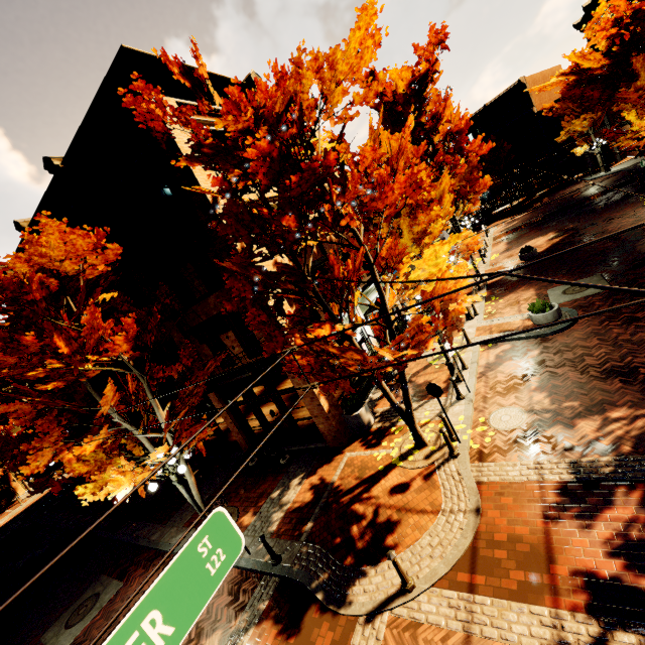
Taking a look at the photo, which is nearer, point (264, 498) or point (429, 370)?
point (264, 498)

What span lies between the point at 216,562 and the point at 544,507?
269 inches

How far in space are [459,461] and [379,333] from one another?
4.24 metres

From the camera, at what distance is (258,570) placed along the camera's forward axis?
8508 mm

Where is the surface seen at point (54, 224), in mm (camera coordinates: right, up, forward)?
(-5827, 2140, 7023)

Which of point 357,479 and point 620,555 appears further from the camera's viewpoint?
point 357,479

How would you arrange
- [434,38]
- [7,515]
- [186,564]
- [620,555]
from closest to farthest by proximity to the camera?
[186,564]
[620,555]
[434,38]
[7,515]

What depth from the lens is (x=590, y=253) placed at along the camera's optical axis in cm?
1717

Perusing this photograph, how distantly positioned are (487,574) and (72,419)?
11699 mm

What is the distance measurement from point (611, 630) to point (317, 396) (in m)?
8.29

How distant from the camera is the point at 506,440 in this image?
8.53m

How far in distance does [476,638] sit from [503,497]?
2.75 m

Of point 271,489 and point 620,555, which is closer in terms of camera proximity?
point 620,555

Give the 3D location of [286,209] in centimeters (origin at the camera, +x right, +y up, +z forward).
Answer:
(-86, 274, 779)

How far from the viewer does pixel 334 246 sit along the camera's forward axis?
16094 millimetres

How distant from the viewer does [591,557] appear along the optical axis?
5.40 metres

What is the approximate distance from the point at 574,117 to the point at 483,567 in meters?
46.0

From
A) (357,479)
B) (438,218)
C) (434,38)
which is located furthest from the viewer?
(434,38)

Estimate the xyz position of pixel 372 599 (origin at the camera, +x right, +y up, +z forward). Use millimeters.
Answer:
(1007, -5582, 6508)

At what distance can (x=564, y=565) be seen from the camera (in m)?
5.48

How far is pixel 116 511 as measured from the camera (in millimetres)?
15414

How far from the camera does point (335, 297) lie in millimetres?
10039

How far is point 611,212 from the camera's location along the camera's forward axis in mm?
21797
